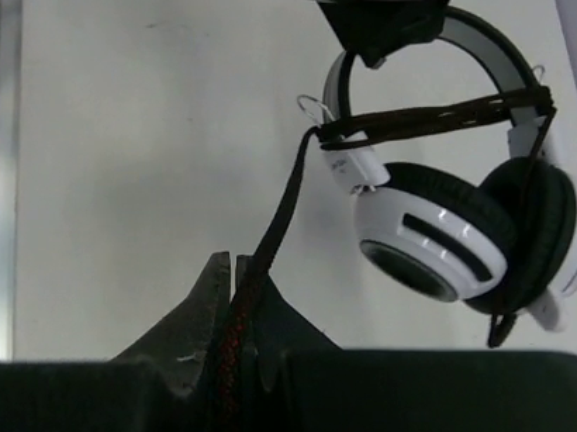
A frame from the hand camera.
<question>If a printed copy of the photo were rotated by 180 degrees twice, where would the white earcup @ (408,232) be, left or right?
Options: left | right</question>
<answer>right</answer>
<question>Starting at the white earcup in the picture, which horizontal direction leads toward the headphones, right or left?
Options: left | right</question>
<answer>right</answer>
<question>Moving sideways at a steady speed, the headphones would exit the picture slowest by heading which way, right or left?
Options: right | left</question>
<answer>left</answer>
